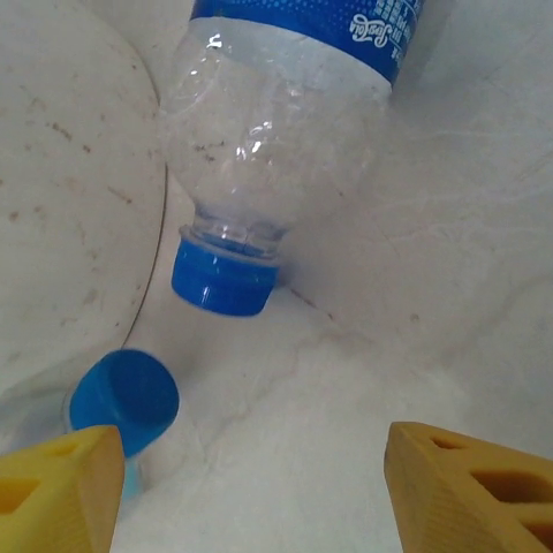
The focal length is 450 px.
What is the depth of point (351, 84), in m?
0.101
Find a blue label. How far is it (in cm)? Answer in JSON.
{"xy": [372, 29], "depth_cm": 9.6}
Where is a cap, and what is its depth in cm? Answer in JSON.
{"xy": [127, 392], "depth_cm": 13.3}
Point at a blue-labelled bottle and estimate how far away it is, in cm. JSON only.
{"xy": [275, 97], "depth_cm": 10.3}
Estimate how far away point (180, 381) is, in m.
0.171
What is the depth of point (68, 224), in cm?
14.8
